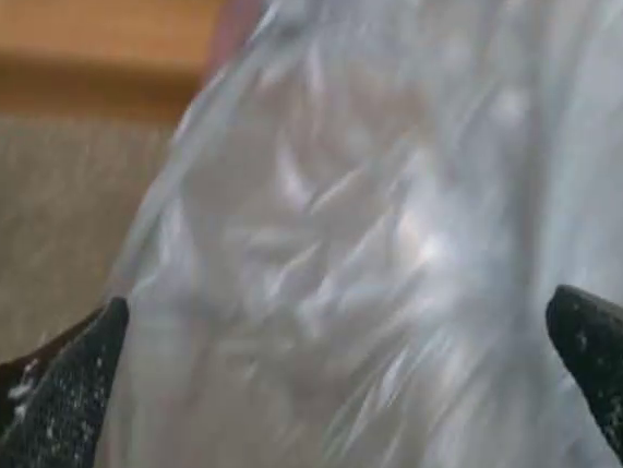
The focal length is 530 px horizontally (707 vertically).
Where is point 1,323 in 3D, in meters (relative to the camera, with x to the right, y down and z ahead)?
(-0.224, 0.048, 0.372)

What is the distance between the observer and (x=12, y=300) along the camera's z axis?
0.38 meters

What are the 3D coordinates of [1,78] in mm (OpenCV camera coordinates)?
(-242, -91, 408)

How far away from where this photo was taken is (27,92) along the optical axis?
1.387 ft

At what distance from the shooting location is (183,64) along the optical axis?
0.44 meters

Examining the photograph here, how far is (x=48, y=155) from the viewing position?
1.423 feet

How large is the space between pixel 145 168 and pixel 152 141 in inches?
0.89

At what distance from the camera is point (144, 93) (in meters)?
0.45

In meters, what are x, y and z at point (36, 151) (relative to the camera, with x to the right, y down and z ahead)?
(-0.227, -0.051, 0.432)

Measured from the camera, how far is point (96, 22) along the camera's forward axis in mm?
422

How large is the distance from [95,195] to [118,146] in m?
0.04

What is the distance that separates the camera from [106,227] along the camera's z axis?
0.43m

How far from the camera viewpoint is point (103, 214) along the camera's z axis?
43.0 centimetres

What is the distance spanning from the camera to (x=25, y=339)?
372 mm
